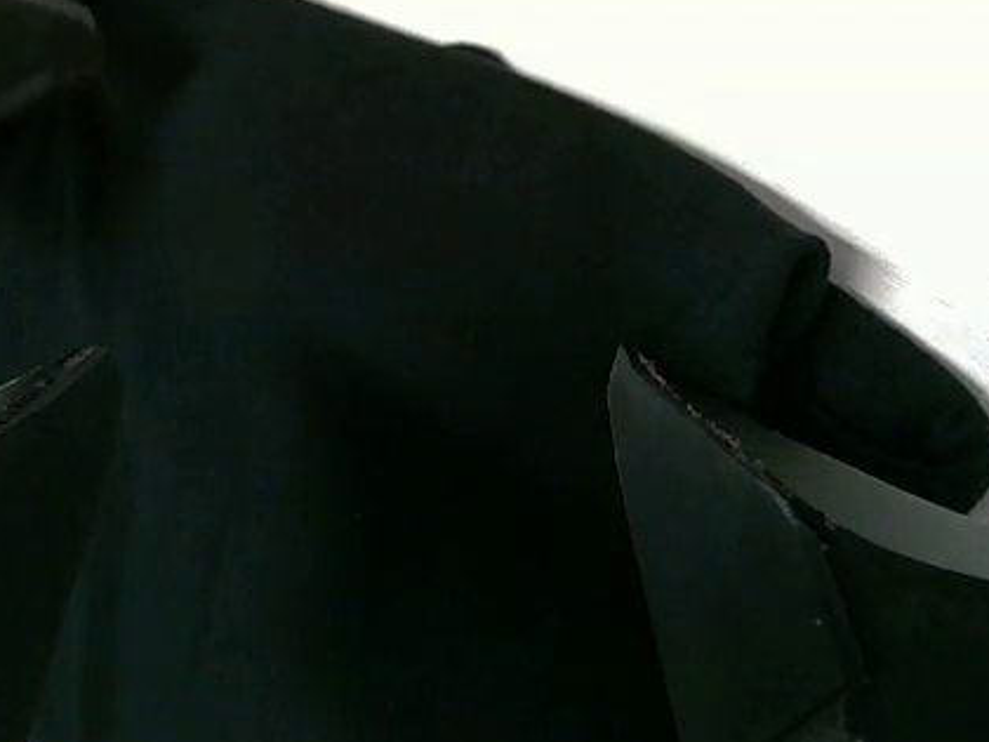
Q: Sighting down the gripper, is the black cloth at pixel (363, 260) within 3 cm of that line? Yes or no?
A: yes
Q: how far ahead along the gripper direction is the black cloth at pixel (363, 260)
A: 3.6 cm
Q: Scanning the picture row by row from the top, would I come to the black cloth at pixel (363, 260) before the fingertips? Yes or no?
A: yes
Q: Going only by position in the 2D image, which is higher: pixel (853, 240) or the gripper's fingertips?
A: pixel (853, 240)
